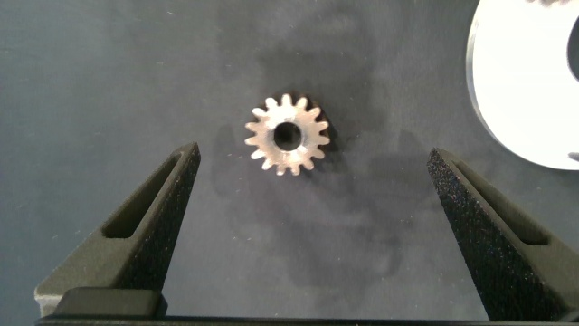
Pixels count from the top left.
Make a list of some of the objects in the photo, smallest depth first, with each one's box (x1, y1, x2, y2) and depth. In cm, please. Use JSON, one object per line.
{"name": "white round disc", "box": [467, 0, 579, 170], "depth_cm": 15.5}
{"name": "small metal gear", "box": [245, 94, 330, 176], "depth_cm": 15.9}

